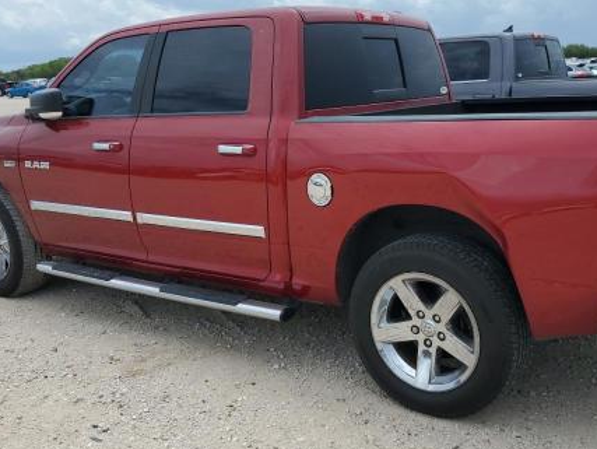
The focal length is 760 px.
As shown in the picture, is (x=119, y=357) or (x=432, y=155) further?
(x=119, y=357)

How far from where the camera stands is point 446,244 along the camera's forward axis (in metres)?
3.25

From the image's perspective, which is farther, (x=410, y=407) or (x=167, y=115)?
(x=167, y=115)

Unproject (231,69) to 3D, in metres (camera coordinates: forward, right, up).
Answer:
(4.07, -0.36, 0.83)

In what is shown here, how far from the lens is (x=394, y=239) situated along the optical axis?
12.2 feet

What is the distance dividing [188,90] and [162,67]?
10.5 inches

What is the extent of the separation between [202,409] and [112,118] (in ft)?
6.21

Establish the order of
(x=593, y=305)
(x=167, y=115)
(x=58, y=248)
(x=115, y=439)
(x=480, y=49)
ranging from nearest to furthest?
1. (x=593, y=305)
2. (x=115, y=439)
3. (x=167, y=115)
4. (x=58, y=248)
5. (x=480, y=49)

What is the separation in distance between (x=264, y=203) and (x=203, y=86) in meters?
0.85

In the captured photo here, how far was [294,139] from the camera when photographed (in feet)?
12.0

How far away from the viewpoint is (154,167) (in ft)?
14.0

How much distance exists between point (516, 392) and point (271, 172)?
1611 mm

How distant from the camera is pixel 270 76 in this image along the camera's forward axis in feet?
12.6

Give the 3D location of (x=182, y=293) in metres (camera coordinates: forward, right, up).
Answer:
(4.28, -0.65, -0.38)

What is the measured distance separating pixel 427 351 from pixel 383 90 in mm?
1639

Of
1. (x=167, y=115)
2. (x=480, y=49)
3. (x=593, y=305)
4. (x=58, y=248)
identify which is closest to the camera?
(x=593, y=305)

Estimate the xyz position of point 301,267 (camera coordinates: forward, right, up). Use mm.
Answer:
(3818, 15, -218)

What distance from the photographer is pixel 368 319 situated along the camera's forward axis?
3.53 meters

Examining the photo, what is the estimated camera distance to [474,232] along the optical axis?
10.9 ft

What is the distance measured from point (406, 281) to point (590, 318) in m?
0.82

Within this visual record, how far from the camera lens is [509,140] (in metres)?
2.95

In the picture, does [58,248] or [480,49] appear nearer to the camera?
[58,248]

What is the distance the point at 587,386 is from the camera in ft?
12.0
